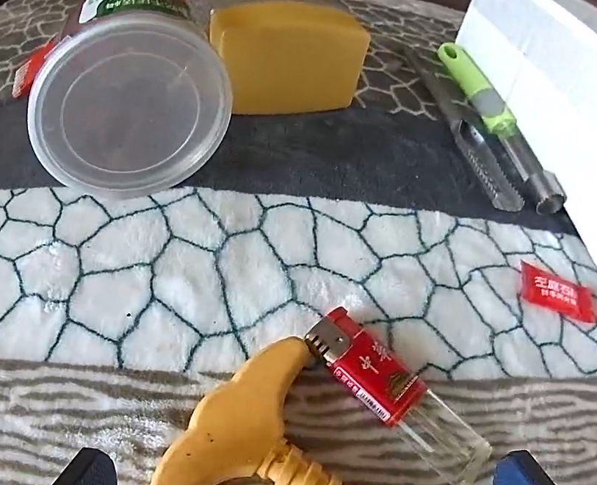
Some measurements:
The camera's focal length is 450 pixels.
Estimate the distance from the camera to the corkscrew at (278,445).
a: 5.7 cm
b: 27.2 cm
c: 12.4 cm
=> c
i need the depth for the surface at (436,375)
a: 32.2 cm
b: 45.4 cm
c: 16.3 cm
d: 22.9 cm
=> c
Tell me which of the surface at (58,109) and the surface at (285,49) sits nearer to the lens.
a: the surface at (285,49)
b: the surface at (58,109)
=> b
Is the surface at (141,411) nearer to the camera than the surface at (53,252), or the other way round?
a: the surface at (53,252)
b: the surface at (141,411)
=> b
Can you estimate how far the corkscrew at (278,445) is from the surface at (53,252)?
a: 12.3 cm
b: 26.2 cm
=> a
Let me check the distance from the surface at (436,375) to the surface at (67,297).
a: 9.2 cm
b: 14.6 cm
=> b
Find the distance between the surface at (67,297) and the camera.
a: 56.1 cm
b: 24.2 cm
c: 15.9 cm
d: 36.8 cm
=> c
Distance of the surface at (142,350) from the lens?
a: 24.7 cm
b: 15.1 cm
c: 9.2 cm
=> b
